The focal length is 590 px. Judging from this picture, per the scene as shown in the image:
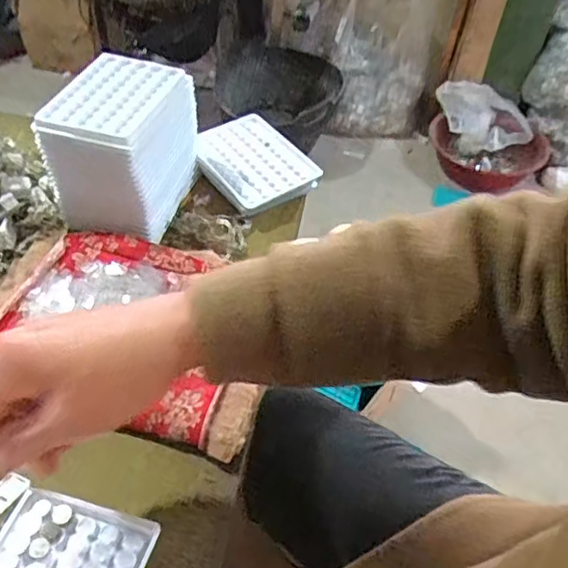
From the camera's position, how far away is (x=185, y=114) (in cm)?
56.6

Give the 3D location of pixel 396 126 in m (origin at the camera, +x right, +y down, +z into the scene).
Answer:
(0.382, -0.534, 1.996)

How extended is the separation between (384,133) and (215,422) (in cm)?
175.2

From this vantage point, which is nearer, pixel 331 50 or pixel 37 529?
pixel 37 529

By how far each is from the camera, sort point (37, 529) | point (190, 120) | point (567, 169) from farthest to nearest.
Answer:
point (567, 169) → point (190, 120) → point (37, 529)

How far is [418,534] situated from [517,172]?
158.2 cm

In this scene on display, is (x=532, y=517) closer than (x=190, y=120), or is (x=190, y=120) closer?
(x=532, y=517)

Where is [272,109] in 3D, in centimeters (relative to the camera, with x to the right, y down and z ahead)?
(-3.8, -57.7, 194.3)

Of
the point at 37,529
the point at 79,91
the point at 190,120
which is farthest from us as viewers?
the point at 190,120

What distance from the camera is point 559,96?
1698 mm

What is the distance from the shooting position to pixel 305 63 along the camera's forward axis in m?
1.821

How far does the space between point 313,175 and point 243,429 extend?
0.944ft

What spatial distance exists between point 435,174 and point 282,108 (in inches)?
21.43

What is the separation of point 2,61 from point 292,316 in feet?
7.271

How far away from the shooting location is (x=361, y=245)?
0.977 ft

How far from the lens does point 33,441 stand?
0.940 ft

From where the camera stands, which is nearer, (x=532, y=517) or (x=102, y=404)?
(x=102, y=404)

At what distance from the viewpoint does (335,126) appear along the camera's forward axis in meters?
1.907

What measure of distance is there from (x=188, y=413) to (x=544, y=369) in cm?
23.6

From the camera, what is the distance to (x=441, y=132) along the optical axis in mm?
1704

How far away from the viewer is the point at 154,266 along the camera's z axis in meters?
0.506

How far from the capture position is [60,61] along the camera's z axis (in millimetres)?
2068

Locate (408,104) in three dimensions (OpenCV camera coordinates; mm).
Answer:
(408, -589, 1926)
